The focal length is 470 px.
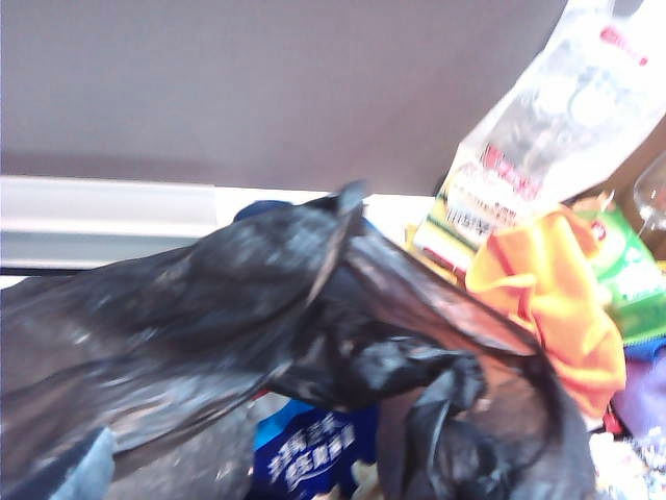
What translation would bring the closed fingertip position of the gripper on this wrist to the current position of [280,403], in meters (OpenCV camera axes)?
(-0.012, 0.017, 0.070)

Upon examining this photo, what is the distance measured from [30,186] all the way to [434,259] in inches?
18.27

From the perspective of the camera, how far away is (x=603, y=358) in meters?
0.43

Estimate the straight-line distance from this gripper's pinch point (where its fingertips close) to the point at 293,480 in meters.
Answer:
0.07

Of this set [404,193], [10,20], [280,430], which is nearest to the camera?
[280,430]

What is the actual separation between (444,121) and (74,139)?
1.378 feet

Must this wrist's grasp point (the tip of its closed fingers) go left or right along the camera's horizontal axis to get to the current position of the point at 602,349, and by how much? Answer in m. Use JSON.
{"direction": "right", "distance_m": 0.245}

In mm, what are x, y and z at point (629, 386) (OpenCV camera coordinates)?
(266, 127, 435)

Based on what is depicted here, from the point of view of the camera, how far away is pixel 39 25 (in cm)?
43.7

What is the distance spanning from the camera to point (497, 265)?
0.48m

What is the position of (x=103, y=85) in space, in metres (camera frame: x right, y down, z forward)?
(-0.241, -0.166, 0.487)

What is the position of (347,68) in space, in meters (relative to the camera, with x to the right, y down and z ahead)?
(0.008, -0.188, 0.494)

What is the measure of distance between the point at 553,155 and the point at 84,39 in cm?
48.2

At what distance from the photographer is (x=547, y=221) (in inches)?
18.67

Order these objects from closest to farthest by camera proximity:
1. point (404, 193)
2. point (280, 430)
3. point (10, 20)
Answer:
point (280, 430)
point (10, 20)
point (404, 193)

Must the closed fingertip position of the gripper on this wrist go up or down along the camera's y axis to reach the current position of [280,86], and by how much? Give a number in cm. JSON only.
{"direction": "up", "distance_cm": 20.9}

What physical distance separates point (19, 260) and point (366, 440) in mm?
516

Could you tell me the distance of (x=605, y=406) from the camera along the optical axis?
0.43 metres

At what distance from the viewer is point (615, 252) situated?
0.48 metres

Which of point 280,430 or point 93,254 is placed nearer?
point 280,430

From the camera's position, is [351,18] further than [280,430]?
Yes

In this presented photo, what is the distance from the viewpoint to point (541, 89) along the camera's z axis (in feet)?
1.60

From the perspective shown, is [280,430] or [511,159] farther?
[511,159]

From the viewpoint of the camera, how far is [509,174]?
50.7 cm

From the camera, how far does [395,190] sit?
2.068 ft

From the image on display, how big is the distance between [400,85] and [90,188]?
37.3 cm

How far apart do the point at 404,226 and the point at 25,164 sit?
453mm
